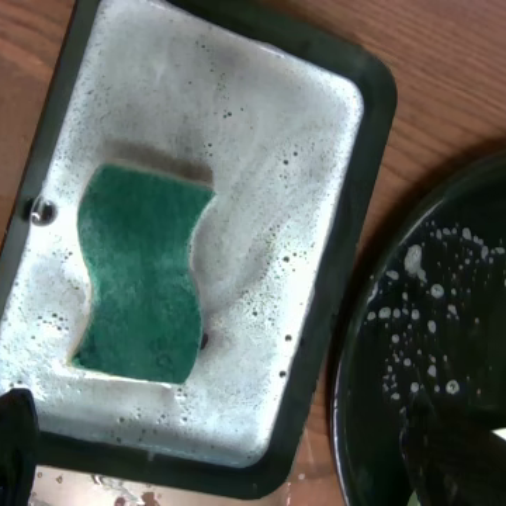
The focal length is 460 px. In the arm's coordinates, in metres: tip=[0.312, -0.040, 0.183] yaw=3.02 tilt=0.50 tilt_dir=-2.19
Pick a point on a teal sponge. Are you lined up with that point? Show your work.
Teal sponge: pixel (142, 274)
Spot straight below the gripper: (144, 309)
Gap right in the picture: about -0.001 m
Gap up in the picture: about 0.019 m
Picture right, in the arm's axes = (cos(yaw), sin(yaw)) = (cos(3.02), sin(3.02)) = (-0.993, 0.121)
Picture up, in the arm's axes = (-sin(yaw), cos(yaw)) = (-0.121, -0.993)
Move = gap right * picture right + gap up * picture up = -0.001 * (-0.993, 0.121) + 0.019 * (-0.121, -0.993) = (-0.001, -0.019) m
Goal = tip + move = (0.312, -0.040) + (-0.001, -0.019) = (0.311, -0.059) m
Length of the move = sqrt((-0.001)^2 + (-0.019)^2) = 0.019 m
Lined up (within 0.02 m)? 0.019 < 0.02, so yes
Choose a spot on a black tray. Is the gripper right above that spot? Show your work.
Black tray: pixel (429, 323)
Spot straight below the gripper: (144, 309)
Gap right in the picture: about 0.201 m
Gap up in the picture: about -0.019 m
Picture right, in the arm's axes = (cos(yaw), sin(yaw)) = (cos(3.02), sin(3.02)) = (-0.993, 0.121)
Picture up, in the arm's axes = (-sin(yaw), cos(yaw)) = (-0.121, -0.993)
Move = gap right * picture right + gap up * picture up = 0.201 * (-0.993, 0.121) + (-0.019) * (-0.121, -0.993) = (-0.197, 0.043) m
Goal = tip + move = (0.312, -0.040) + (-0.197, 0.043) = (0.115, 0.003) m
Length of the move = sqrt((-0.197)^2 + 0.043^2) = 0.202 m
Lined up (within 0.02 m)? 0.202 >= 0.02, so no
